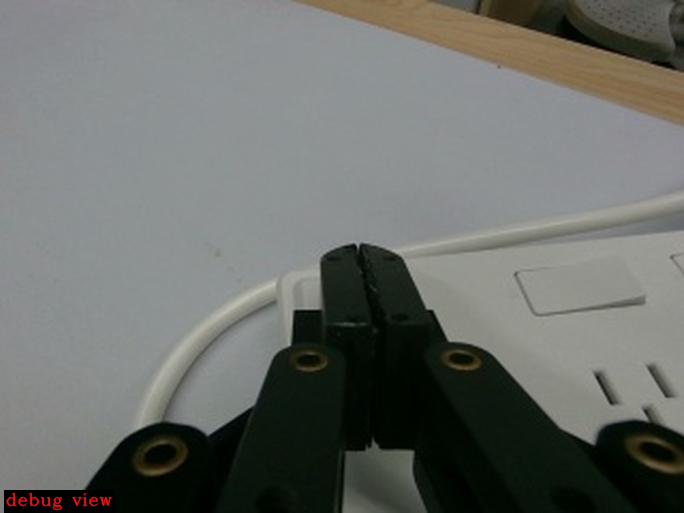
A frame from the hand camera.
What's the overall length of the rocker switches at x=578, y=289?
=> 1.2 in.
